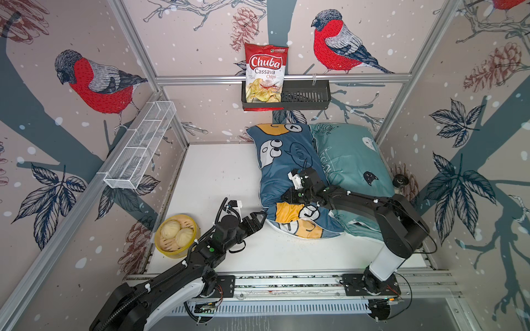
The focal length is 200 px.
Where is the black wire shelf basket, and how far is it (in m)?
(297, 95), 1.084 m
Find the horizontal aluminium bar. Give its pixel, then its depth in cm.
(158, 77), 94.3 cm
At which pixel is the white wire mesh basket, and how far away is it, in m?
(141, 140), 0.813 m
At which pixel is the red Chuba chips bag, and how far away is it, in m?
(266, 64), 0.844 m
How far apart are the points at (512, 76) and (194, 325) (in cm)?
121.9
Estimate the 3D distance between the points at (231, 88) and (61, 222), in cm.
79.5
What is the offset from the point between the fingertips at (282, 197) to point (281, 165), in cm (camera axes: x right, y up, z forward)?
-0.3, 14.6, 4.2
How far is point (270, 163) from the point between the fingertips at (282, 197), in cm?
17.0
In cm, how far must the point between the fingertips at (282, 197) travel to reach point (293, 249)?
21.5
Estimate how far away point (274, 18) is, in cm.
80.3
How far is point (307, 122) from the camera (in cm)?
120.0
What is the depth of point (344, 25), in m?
0.819
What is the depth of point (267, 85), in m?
0.884
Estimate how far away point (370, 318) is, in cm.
68.9
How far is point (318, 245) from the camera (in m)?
0.851
